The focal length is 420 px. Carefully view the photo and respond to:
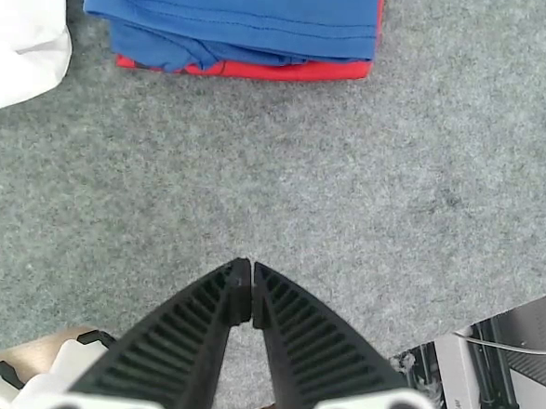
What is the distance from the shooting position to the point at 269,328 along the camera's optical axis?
0.357 ft

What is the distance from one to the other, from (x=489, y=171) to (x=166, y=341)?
29.7cm

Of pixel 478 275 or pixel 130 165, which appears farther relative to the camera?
pixel 478 275

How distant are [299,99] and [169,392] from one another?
222 millimetres

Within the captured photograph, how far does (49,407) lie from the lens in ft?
0.23

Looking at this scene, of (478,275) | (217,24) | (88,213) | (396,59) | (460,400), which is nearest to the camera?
(217,24)

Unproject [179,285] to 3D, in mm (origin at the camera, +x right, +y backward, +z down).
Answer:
(-59, -266, 51)

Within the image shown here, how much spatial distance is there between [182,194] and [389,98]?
0.15m

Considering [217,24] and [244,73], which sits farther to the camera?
[244,73]

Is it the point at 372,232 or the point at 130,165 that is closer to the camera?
the point at 130,165

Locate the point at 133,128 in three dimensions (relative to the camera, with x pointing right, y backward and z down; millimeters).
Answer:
(-82, -249, -45)

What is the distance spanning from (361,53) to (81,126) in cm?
16.3

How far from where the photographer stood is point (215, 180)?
0.26 m

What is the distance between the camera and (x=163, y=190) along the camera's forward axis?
0.26 m

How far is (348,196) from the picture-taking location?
0.950 ft

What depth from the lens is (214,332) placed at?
0.325 ft

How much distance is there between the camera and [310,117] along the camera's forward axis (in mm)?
276

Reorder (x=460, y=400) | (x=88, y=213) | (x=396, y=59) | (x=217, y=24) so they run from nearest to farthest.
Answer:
(x=217, y=24)
(x=88, y=213)
(x=396, y=59)
(x=460, y=400)

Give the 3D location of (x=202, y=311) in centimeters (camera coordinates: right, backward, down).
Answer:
(-1.8, -10.6, 2.7)

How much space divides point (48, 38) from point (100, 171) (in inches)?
3.00

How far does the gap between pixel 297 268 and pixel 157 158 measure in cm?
11.6

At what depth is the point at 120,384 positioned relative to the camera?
3.15 inches

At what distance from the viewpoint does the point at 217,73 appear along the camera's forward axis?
24.9 cm
